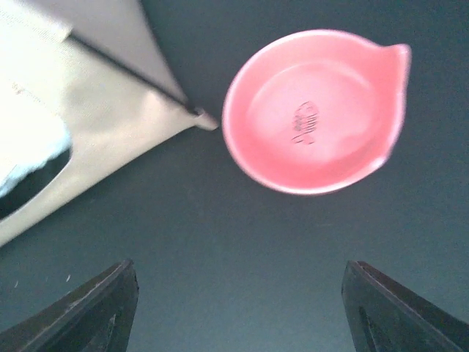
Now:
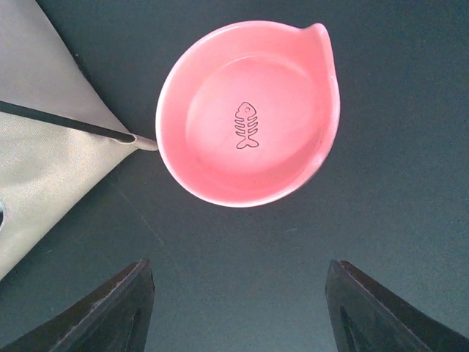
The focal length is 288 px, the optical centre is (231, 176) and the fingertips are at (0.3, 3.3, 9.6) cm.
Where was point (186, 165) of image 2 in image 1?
[245, 146]
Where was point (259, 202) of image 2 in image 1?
[307, 191]
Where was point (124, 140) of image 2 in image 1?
[190, 114]
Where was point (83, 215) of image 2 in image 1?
[131, 175]
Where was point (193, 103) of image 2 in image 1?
[260, 92]
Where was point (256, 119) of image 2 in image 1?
[316, 119]
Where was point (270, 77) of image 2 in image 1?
[336, 84]
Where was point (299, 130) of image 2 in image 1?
[355, 135]
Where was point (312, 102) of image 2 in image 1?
[373, 113]
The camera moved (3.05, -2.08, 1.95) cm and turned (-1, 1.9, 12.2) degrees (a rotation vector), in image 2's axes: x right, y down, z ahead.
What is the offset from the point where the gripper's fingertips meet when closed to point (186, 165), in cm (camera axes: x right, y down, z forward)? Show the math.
Same point in image 1: (245, 146)
Lens distortion: small
Corrected for the turn = (245, 146) rotated by (1, -1.9, -12.2) degrees = (228, 140)
Disparity in x = 228 − 186 = 42 px
Pixels from centre = 228 − 231 = -3 px
Depth = (focal length × move right − pixels from centre × move ahead) / disparity = (288 × 3.05 − (-3) × 1.95) / 42 = (878.4 − (-5.85)) / 42 = 884.25 / 42 = 21.1 cm
Right of the camera = (x − centre x) × depth / focal length = (186 − 231) × 21.1 / 288 = -3.3 cm
Down from the camera = (y − centre y) × depth / focal length = (165 − 176) × 21.1 / 288 = -0.8 cm
From the fingertips = (right, down, depth) − fingertips = (-3.3, -0.8, 21.1) − (0.3, 3.3, 9.6) = (-3.6, -4.1, 11.5) cm
Is that point where the fingertips would close? no
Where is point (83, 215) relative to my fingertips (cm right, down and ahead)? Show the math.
Same point in image 1: (131, 175)
Lens distortion: small
Corrected for the turn = (131, 175) rotated by (1, -1.9, -12.2) degrees = (122, 192)
Disparity in x = 122 − 83 = 39 px
Pixels from centre = 122 − 231 = -109 px
Depth = (focal length × move right − pixels from centre × move ahead) / disparity = (288 × 3.05 − (-109) × 1.95) / 39 = (878.4 − (-212.55)) / 39 = 1090.95 / 39 = 28.0 cm
Right of the camera = (x − centre x) × depth / focal length = (83 − 231) × 28.0 / 288 = -14.4 cm
Down from the camera = (y − centre y) × depth / focal length = (215 − 176) × 28.0 / 288 = 3.8 cm
From the fingertips = (right, down, depth) − fingertips = (-14.4, 3.8, 28.0) − (0.3, 3.3, 9.6) = (-14.7, 0.5, 18.4) cm
Is that point where the fingertips would close? no
